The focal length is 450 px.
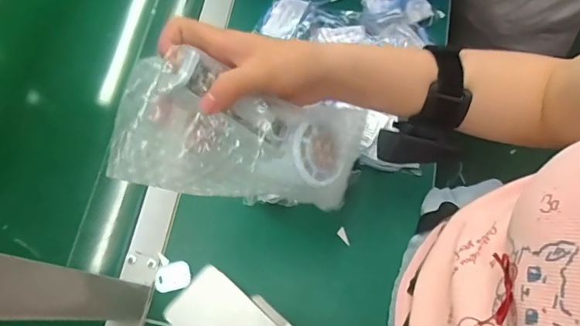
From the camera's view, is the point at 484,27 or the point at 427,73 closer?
the point at 427,73

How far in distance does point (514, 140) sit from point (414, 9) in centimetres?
28.7

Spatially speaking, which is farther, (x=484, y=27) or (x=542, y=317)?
(x=484, y=27)

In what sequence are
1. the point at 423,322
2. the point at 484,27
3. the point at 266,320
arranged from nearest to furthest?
the point at 423,322 → the point at 266,320 → the point at 484,27

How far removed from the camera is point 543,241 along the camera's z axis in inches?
8.20

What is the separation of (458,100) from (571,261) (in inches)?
6.97

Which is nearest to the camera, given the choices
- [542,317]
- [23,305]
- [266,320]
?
[542,317]

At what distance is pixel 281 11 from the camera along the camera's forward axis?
1.951ft

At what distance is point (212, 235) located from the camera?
1.731 feet

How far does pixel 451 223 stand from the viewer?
35.1 cm

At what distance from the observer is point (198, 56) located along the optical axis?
0.973ft

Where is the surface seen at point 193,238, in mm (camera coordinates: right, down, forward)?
(-113, 89, 525)

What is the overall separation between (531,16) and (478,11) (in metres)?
0.117

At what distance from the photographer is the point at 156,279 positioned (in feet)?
1.656

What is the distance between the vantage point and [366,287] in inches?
19.90

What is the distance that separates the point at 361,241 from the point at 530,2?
2.641 ft

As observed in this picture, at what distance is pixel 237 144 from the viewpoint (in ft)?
1.019

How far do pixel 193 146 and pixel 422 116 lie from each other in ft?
0.592

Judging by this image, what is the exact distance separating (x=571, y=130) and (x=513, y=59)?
0.069 metres

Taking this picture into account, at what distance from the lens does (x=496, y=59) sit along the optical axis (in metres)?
0.345

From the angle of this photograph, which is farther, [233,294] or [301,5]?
[301,5]

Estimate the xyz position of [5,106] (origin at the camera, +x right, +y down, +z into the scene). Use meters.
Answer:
(-0.597, -0.118, 0.935)

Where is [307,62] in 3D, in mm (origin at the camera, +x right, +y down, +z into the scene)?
(12, -69, 308)
